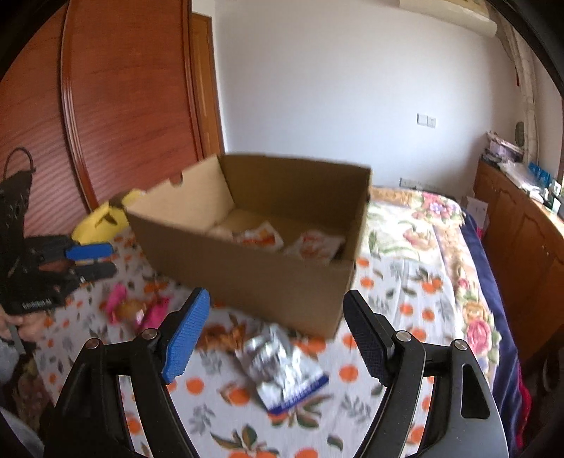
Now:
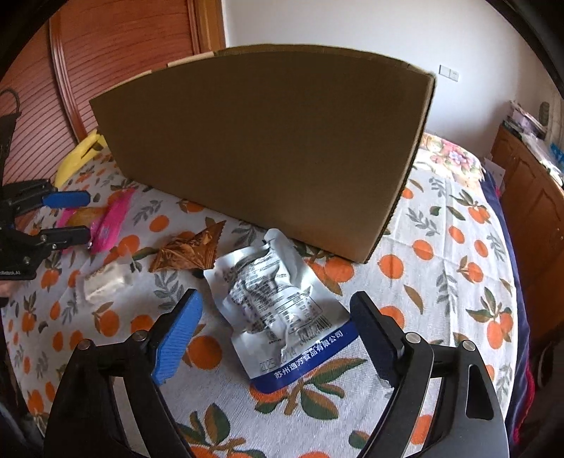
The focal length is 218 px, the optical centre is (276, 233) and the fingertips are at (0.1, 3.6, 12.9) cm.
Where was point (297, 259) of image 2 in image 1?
[290, 342]
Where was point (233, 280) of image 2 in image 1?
[254, 355]
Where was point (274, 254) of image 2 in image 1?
[276, 340]
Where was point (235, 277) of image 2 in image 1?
[255, 353]
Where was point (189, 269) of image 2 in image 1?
[224, 349]
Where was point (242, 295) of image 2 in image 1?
[259, 364]
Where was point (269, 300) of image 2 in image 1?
[275, 366]
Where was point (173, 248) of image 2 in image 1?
[214, 337]
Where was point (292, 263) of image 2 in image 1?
[287, 345]
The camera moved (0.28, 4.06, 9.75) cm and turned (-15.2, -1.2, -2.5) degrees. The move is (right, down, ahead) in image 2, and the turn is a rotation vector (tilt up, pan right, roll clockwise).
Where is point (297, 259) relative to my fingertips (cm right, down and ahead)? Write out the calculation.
Same point in image 1: (290, 342)
Lens distortion: too large to triangulate
Depth: about 12.5 cm
Right of the camera = (x - centre x) * depth / focal length = (297 - 276) * 12.5 / 218 = 1.2 cm
Down from the camera = (y - centre y) * depth / focal length = (259 - 233) * 12.5 / 218 = 1.5 cm
Offset = (right, down, depth) - fingertips = (1.2, 1.5, 12.5) - (0.1, 3.6, 12.9) = (1.1, -2.1, -0.4) cm
Between the fingers? no
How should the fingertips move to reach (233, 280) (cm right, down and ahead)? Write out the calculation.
Same point in image 1: (254, 355)
Lens distortion: too large to triangulate
Depth: about 11.8 cm
Right of the camera: about -2.4 cm
Down from the camera: about 2.7 cm
Offset = (right, down, depth) - fingertips = (-2.4, 2.7, 11.8) - (0.1, 3.6, 12.9) = (-2.5, -0.9, -1.1) cm
Between the fingers? maybe
